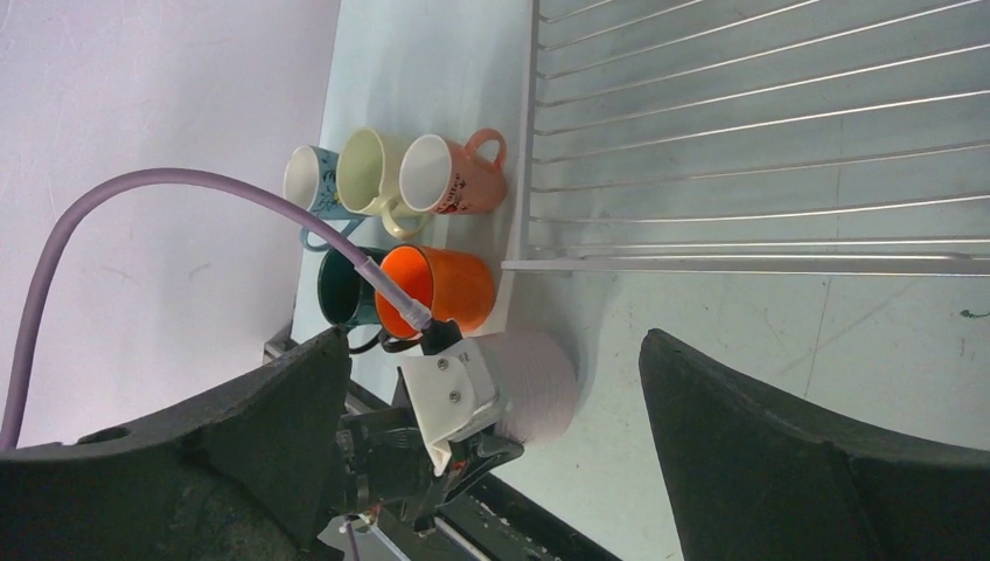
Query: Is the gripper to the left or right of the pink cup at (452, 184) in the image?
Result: Right
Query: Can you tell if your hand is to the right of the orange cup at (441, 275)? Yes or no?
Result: Yes
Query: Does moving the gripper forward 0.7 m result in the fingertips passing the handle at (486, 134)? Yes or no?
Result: Yes
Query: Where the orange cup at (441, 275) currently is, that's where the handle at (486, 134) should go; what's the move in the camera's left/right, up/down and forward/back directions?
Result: 0.04 m to the left; 0.12 m down; 0.02 m forward
